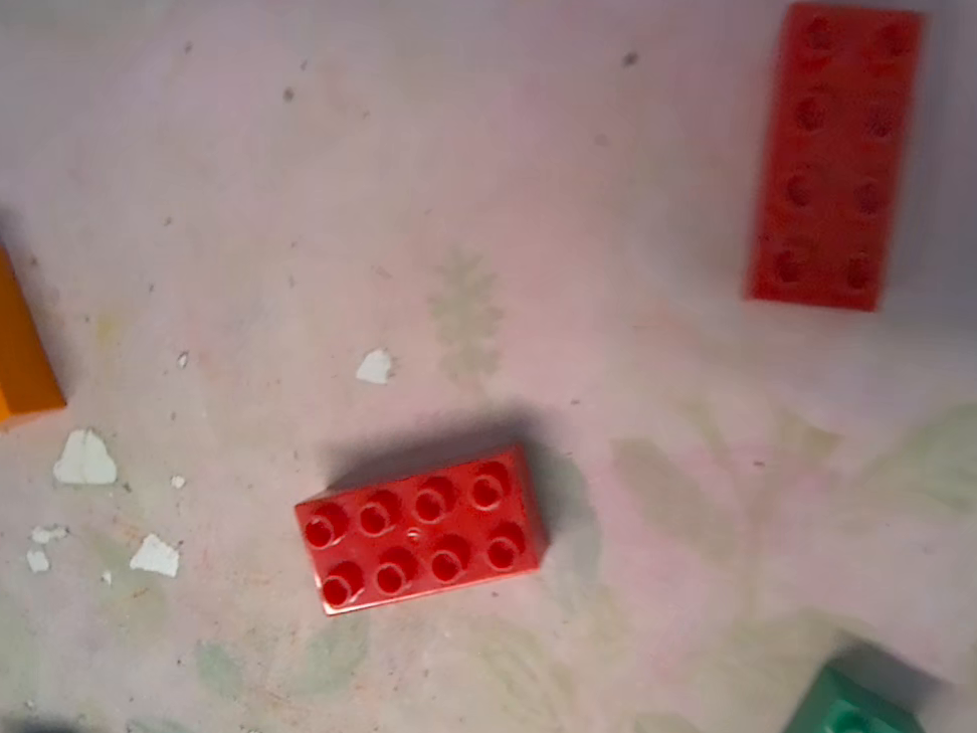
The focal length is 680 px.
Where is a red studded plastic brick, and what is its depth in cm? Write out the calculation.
Location: (849, 51)
Endpoints: (767, 145), (902, 164)
Span in pixels = sqrt((902 - 767)**2 + (164 - 145)**2) = 136 px
Actual span ~ 3.2 cm
Depth = focal length * actual span / span in pixels = 680 * 3.2 / 136 = 16.0 cm
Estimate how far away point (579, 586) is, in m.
0.207
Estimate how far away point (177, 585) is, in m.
0.219
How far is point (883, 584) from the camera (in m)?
0.198
